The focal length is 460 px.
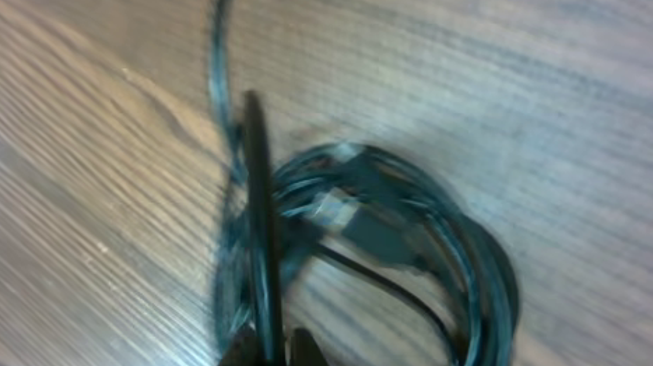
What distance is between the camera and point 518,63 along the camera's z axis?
0.19 metres

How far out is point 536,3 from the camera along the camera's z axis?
0.19 metres

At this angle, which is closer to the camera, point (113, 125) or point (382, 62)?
point (382, 62)

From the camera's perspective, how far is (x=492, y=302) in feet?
0.61

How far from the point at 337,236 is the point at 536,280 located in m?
0.08

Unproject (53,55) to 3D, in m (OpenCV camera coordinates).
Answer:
(-0.145, -0.068, 0.227)

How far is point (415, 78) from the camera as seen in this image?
0.647ft

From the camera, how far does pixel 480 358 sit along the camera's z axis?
0.19 m

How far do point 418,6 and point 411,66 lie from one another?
0.085ft

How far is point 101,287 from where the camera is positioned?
0.720ft

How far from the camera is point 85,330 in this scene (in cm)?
22.0

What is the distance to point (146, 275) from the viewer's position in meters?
0.21

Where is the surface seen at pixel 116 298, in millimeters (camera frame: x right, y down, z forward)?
(-105, 58, 218)

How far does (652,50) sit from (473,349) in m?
0.13

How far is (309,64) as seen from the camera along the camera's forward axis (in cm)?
20.5

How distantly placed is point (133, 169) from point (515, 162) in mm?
174

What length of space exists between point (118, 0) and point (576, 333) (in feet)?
0.84

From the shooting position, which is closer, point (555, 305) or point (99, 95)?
point (555, 305)

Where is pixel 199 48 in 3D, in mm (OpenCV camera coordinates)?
(-62, -65, 214)

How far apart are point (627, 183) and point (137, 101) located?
0.22 metres

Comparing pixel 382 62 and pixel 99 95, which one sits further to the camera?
pixel 99 95
